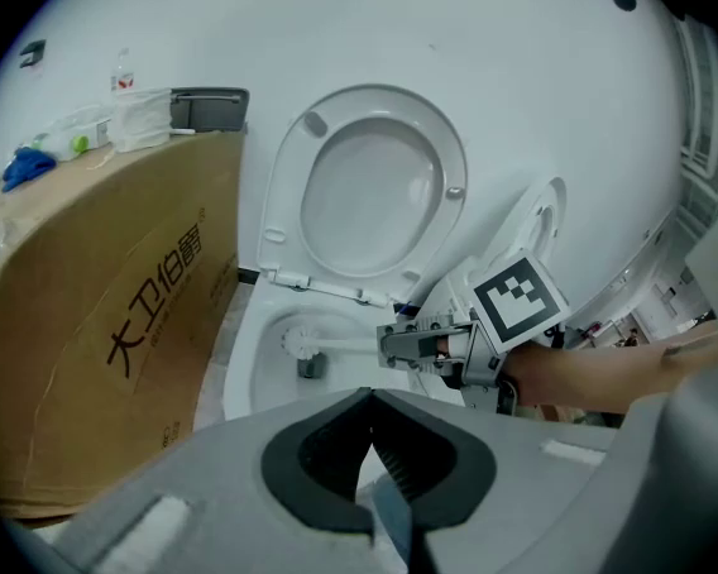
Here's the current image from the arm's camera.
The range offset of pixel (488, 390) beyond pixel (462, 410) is 2.5 inches.
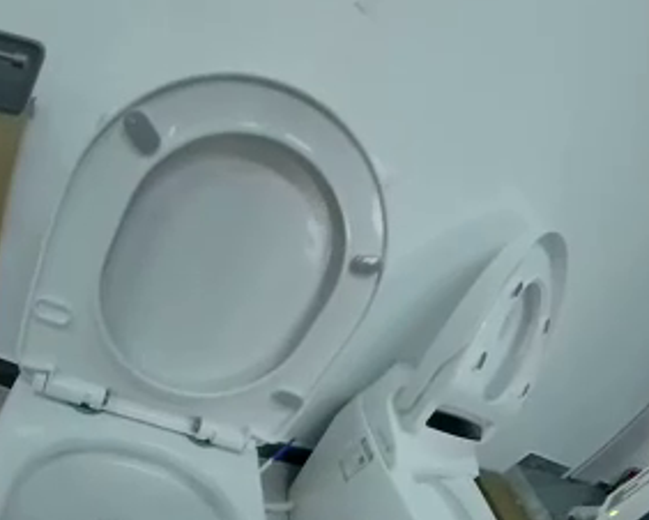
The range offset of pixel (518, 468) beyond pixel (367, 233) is 42.2 inches.
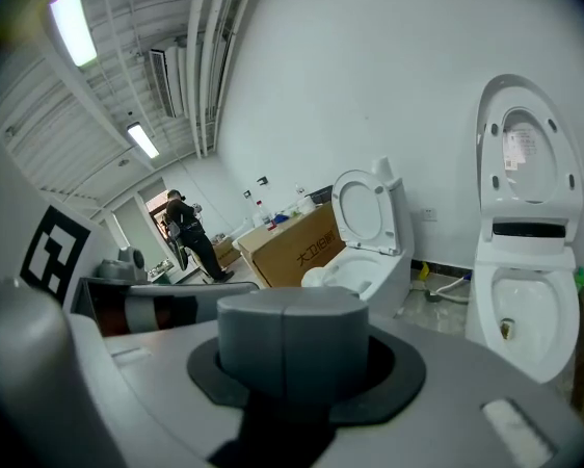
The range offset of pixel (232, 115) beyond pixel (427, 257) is 43.7 inches.
